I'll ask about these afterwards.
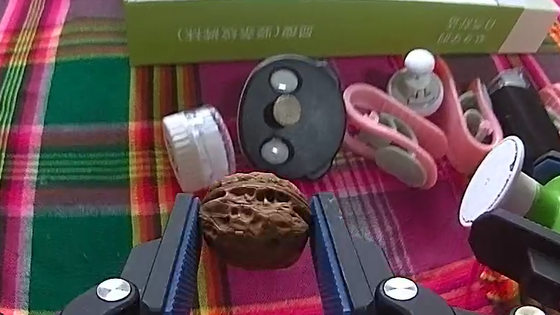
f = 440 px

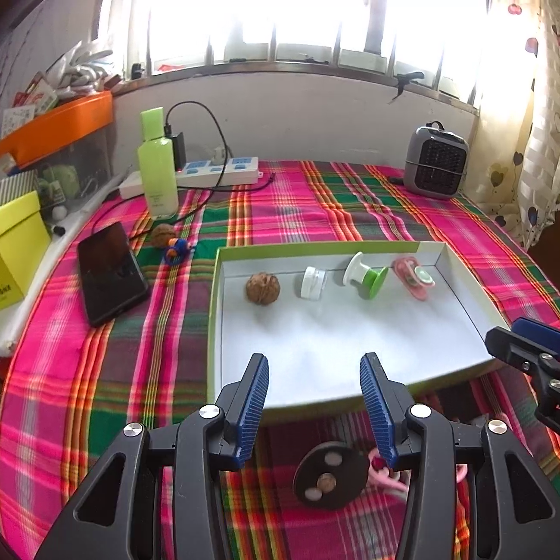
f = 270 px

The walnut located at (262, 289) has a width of 2.9 cm.
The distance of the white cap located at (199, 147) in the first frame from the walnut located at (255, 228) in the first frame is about 4.2 cm.
